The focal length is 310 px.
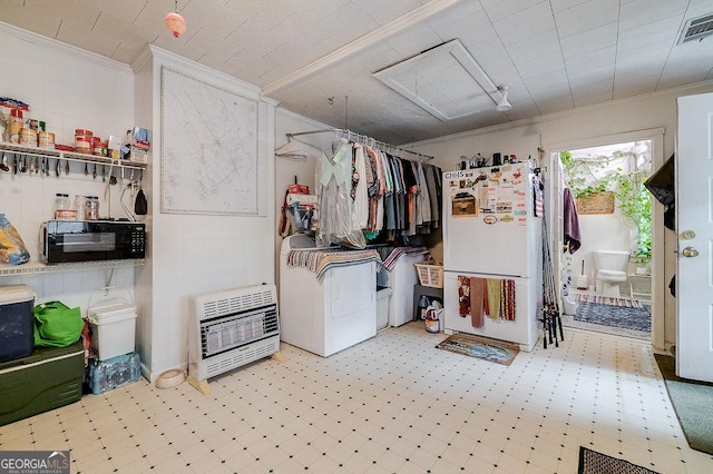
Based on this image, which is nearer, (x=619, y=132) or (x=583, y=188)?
(x=619, y=132)

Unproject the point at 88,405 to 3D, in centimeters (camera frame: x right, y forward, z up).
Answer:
(-176, 205, -111)

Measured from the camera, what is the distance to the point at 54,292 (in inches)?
88.6

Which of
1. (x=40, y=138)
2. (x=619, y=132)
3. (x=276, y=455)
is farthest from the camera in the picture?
(x=619, y=132)

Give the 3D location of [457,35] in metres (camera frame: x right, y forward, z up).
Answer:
(0.68, 2.09, 1.36)

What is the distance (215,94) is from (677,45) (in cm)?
353

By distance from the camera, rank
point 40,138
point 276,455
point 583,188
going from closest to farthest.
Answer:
1. point 276,455
2. point 40,138
3. point 583,188

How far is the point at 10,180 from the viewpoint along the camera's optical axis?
2084 millimetres

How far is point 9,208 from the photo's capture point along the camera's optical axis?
2.08m

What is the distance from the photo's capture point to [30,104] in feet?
7.05

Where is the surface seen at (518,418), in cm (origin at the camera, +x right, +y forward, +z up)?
(99, 191, -112)

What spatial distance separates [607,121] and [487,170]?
1.40 meters

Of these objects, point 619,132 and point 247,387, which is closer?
point 247,387

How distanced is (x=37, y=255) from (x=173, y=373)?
1.26 meters

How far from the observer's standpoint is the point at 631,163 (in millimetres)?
5395

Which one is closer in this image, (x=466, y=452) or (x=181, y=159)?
(x=466, y=452)

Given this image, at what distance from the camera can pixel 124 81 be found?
8.38 feet

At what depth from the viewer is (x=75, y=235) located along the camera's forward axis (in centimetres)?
205

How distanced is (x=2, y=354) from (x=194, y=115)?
1.99m

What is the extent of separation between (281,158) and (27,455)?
2.79 meters

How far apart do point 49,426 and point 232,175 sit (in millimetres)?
2069

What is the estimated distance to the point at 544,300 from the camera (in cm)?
339

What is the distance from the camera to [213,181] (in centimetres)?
271
